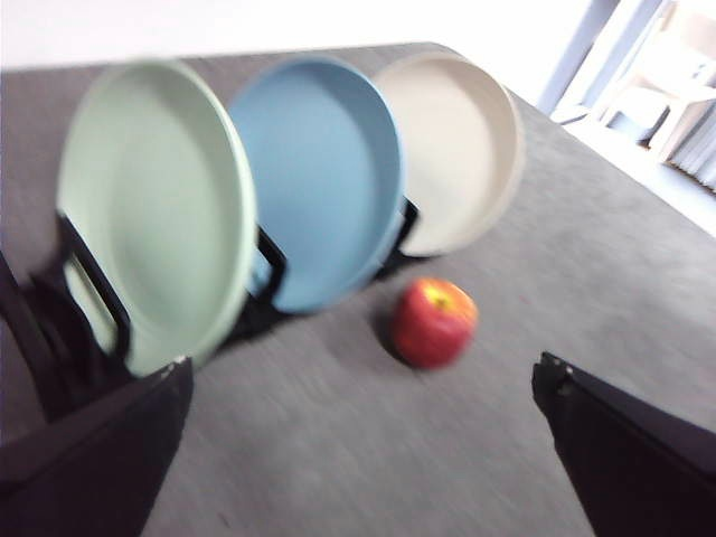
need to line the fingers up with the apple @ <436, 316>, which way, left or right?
right
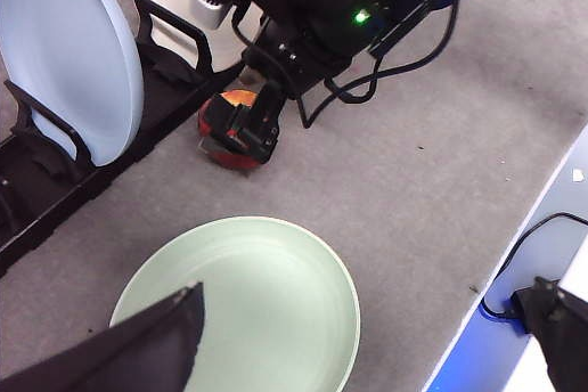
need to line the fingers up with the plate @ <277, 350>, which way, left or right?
left
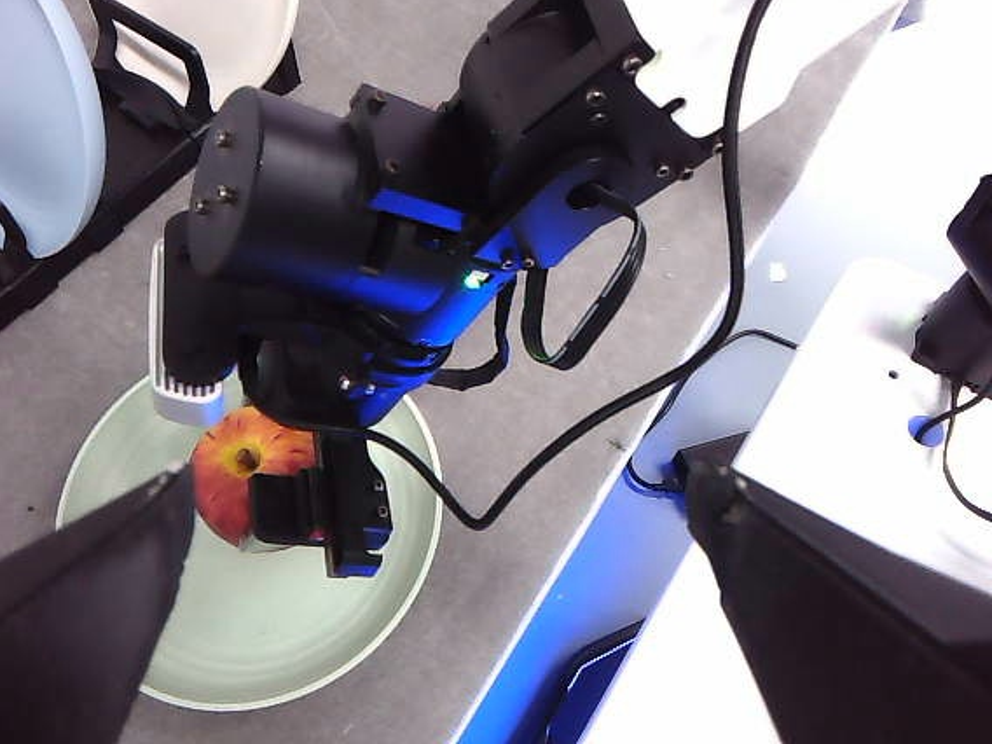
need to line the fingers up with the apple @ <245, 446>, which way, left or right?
left
